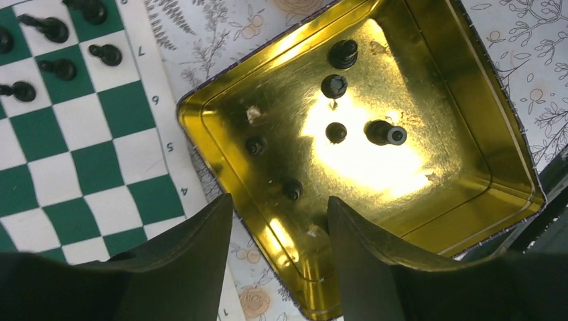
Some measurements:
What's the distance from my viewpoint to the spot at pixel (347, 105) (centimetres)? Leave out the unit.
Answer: 21.4
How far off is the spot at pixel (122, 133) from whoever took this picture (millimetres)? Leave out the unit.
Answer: 223
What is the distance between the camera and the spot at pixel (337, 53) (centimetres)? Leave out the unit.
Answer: 20.1
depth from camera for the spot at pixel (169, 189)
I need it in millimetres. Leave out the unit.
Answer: 229
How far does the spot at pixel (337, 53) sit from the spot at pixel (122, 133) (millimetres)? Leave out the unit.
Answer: 174
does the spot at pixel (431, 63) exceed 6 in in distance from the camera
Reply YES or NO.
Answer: YES
